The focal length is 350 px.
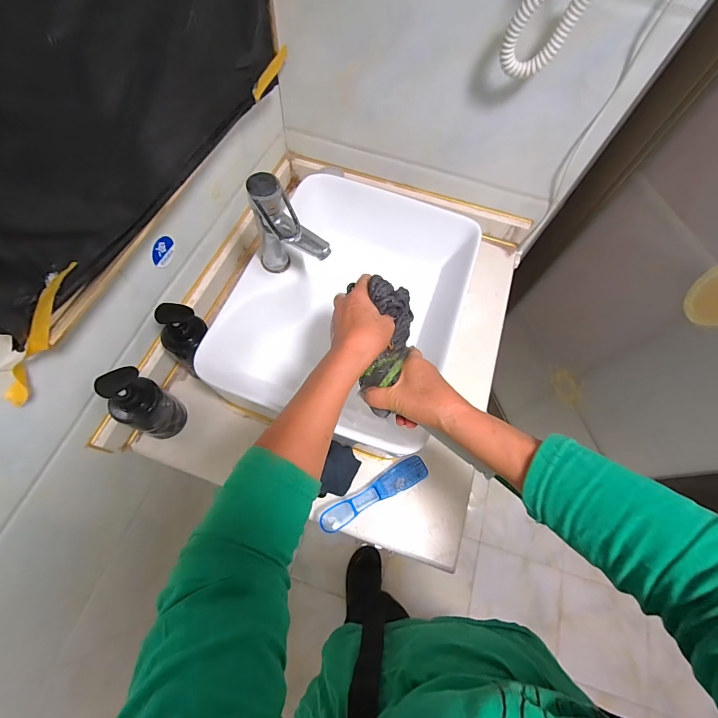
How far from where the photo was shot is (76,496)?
540 mm

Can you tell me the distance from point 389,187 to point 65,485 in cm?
78.7

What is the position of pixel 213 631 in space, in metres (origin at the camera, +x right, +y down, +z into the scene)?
(-0.085, 0.160, 0.208)

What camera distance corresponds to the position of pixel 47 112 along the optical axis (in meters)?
0.326

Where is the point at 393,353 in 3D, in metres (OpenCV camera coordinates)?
(0.043, -0.006, 0.438)

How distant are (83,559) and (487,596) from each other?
1.159m

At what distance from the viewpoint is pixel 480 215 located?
76.9 centimetres

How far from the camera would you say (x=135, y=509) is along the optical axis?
2.288 ft

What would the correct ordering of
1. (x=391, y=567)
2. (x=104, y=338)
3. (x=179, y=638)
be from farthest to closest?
(x=391, y=567) → (x=104, y=338) → (x=179, y=638)

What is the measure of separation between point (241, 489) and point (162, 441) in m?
0.401

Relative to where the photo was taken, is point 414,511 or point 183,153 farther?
point 414,511

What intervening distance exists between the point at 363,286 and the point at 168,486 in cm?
63.7

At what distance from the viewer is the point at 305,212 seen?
70.3cm

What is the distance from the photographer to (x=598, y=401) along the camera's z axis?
2.979 ft

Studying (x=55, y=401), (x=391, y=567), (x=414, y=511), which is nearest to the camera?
(x=55, y=401)

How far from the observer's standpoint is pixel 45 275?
0.350 metres

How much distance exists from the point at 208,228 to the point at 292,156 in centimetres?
30.5

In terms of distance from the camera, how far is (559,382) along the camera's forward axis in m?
1.003

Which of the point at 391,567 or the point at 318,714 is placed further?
the point at 391,567

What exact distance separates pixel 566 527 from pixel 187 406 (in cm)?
58.3

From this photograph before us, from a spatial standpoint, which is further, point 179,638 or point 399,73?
point 399,73

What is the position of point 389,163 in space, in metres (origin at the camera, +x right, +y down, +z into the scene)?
(0.064, -0.411, 0.743)

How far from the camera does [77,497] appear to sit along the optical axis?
54.2cm
